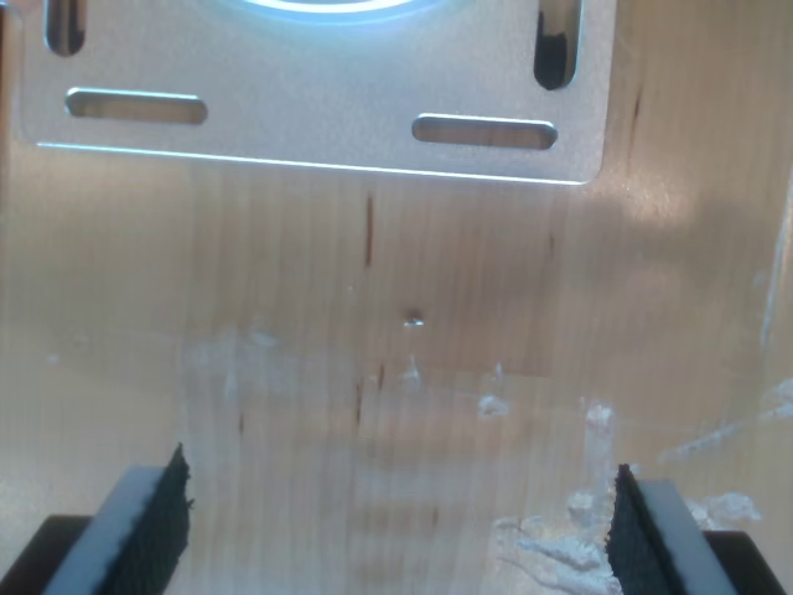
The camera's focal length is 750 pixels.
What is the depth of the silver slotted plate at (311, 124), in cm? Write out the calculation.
Physical span ≈ 12.9 cm
Edges: (20, 92), (607, 92)
Span in pixels = 607 - 20 = 587 px
Depth = focal length * physical span / span in pixels = 750 * 12.9 / 587 = 16.5 cm
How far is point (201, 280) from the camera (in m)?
0.177
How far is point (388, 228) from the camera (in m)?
0.174
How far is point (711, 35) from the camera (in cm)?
16.7
